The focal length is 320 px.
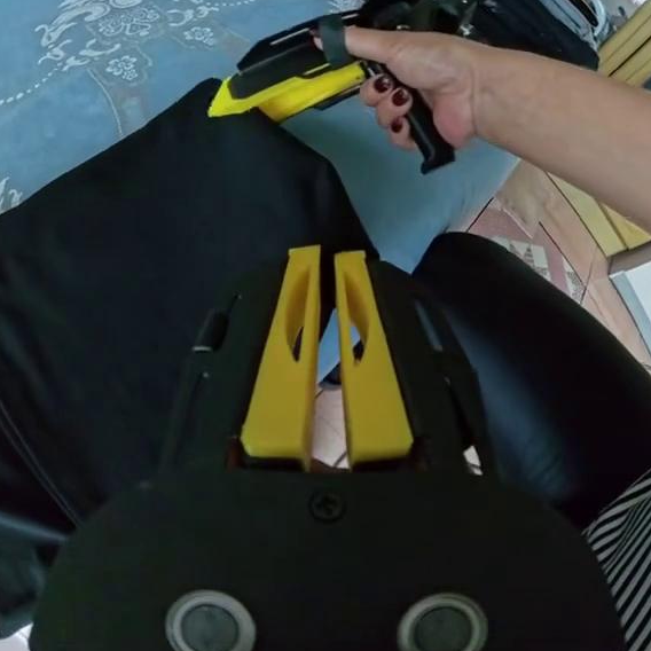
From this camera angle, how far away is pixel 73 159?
0.31 meters

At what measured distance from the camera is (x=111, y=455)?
0.26 metres

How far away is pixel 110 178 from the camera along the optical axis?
0.29 metres

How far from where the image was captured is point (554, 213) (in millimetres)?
1563

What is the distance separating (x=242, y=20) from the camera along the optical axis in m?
0.41

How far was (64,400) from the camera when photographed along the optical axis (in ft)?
0.84

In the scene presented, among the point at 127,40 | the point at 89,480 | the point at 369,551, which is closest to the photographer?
the point at 369,551

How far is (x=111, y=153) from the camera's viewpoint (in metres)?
0.30

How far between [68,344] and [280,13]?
67.8 cm

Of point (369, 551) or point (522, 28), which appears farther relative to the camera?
point (522, 28)

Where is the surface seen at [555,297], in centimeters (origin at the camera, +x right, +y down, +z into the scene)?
(27.7, -2.3, 33.3)

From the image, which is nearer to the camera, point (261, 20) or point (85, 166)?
point (85, 166)

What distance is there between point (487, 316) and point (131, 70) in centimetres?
61.8

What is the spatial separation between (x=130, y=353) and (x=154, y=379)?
35 millimetres

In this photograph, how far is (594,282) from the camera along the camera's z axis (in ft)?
5.24

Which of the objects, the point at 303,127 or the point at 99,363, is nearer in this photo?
the point at 99,363

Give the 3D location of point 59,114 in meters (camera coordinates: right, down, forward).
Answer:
(-0.401, -0.287, 0.307)

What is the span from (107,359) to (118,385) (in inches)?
1.09

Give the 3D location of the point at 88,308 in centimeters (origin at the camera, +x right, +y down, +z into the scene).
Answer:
(-23.6, -0.7, 27.5)

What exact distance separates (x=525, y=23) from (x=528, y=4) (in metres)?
0.11

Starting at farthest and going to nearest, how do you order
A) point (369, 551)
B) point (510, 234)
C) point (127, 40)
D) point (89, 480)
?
point (510, 234), point (127, 40), point (89, 480), point (369, 551)

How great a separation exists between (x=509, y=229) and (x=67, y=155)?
67.91 inches

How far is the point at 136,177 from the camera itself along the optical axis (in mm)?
303
